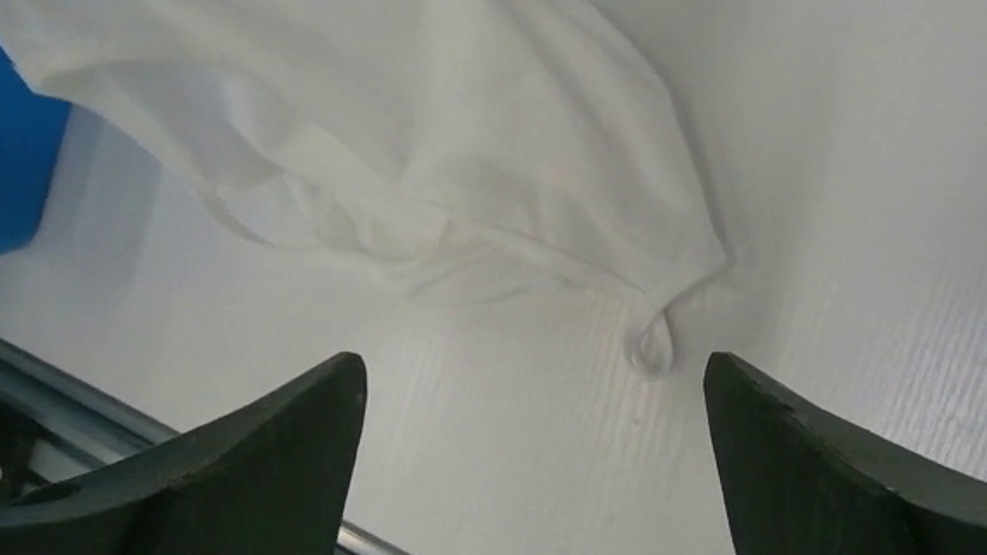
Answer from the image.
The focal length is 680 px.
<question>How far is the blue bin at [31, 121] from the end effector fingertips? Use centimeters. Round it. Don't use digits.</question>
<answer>Forty-one centimetres</answer>
